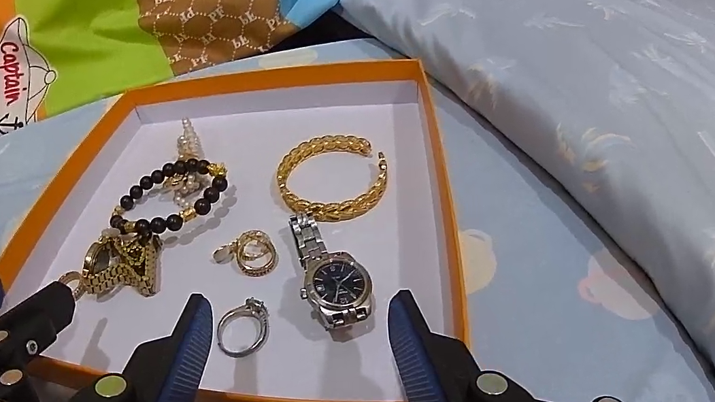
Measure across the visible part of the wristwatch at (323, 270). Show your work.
Physical size ≈ 2.2 cm
Edges: (302, 287), (347, 253)
Size in the image = √((347 - 302)² + (287 - 253)²) = 56 px
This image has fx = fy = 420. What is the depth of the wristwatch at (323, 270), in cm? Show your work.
Depth = focal length × physical size / size in the image = 420 × 2.2 / 56 = 16.5 cm
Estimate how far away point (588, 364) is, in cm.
12.0
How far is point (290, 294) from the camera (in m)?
0.171
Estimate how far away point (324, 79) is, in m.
0.265
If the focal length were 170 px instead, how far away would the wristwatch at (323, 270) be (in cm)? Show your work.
Depth = focal length × physical size / size in the image = 170 × 2.2 / 56 = 6.7 cm
